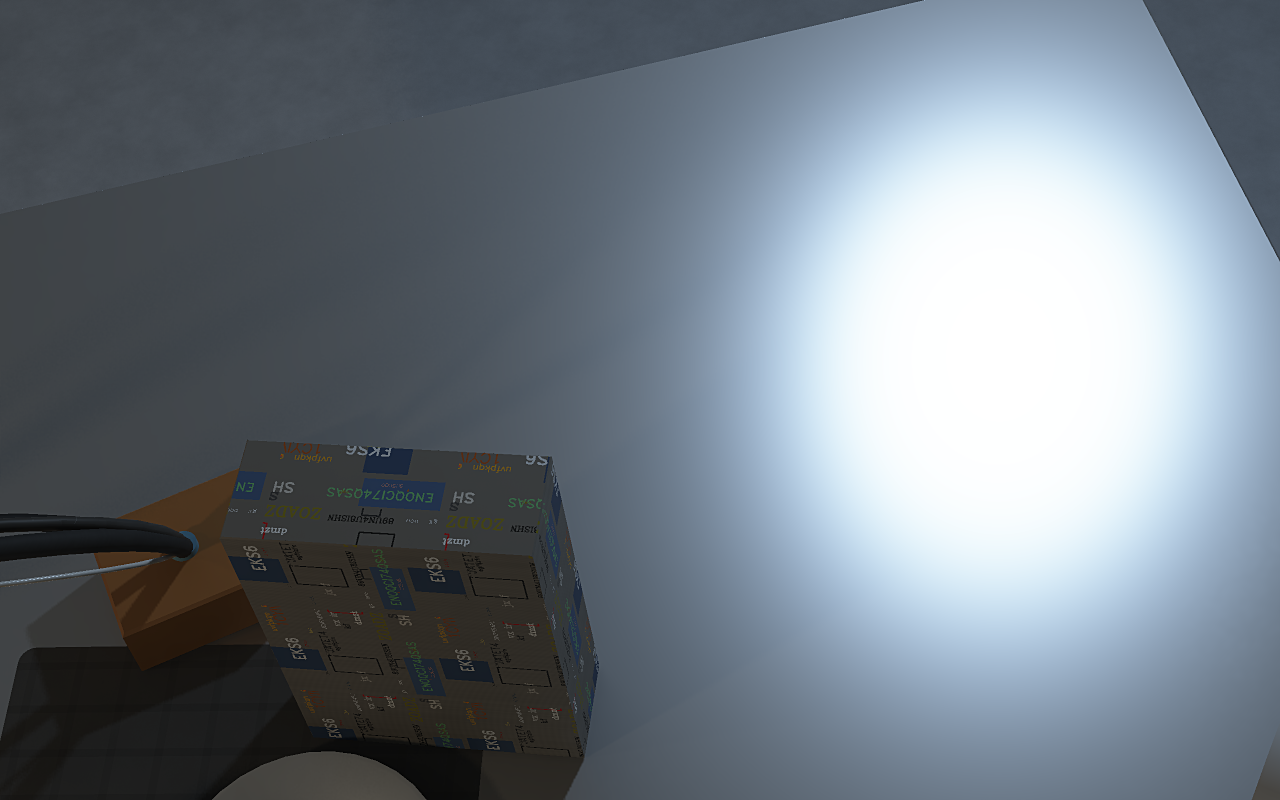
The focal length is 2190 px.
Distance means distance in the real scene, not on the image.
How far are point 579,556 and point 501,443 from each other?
103 millimetres

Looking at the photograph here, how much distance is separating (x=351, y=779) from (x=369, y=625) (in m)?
0.136

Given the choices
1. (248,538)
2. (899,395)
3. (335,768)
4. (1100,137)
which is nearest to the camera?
(248,538)

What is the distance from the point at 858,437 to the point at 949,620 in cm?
14.4

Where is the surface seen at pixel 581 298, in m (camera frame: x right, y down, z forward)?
(-0.040, -0.069, 1.482)

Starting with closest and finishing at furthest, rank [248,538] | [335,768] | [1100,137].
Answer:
[248,538]
[335,768]
[1100,137]

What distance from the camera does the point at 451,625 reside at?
116.9 centimetres

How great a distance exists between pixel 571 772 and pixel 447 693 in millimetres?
96

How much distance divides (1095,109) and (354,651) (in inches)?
26.51

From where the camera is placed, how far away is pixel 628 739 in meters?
1.286

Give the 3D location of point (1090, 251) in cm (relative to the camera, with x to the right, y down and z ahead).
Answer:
(30.1, -9.9, 146.4)

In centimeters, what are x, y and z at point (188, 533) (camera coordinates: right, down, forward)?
(-27.6, 8.2, 133.9)

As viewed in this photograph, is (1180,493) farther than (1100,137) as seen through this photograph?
No

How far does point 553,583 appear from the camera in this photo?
3.795 ft

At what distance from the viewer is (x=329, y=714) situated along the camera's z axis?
1.277 metres

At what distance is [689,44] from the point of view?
9.071ft

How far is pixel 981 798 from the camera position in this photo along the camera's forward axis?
1243 millimetres

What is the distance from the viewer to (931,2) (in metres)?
1.613

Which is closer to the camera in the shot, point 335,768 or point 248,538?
point 248,538

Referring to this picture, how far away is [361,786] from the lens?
49.98 inches

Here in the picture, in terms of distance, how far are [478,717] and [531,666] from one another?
0.078 metres

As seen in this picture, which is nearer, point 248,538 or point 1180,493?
point 248,538

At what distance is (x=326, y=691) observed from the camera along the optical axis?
125.3 centimetres
